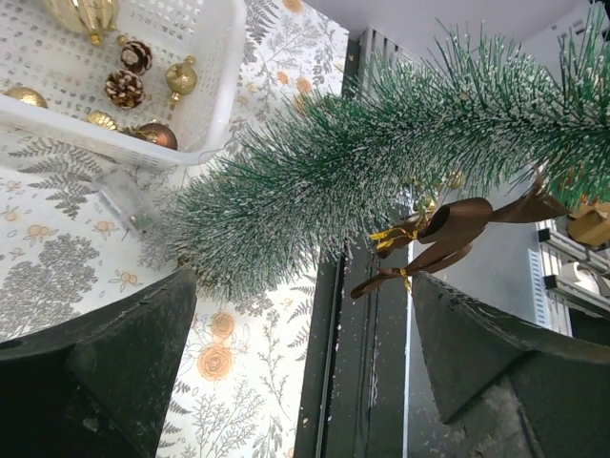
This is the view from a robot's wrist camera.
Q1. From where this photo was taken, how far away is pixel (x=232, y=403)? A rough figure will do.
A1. The depth is 41 cm.

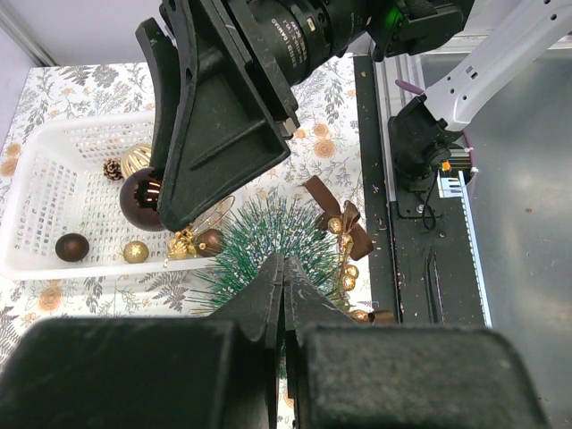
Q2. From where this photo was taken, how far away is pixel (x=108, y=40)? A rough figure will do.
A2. The depth is 74 cm.

